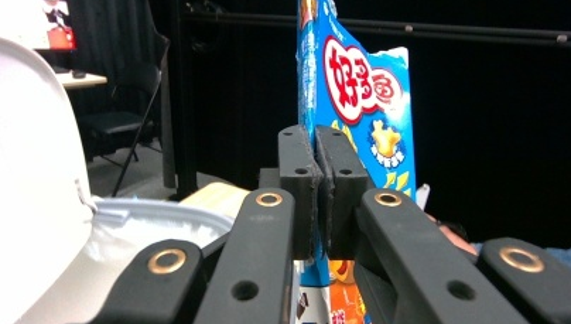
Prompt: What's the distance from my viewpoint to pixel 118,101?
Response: 226 centimeters.

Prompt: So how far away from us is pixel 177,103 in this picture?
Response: 154 centimeters.

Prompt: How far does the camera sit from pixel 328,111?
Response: 13 centimeters.

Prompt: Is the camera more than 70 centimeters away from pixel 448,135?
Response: Yes.

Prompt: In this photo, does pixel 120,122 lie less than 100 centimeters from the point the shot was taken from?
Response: No.

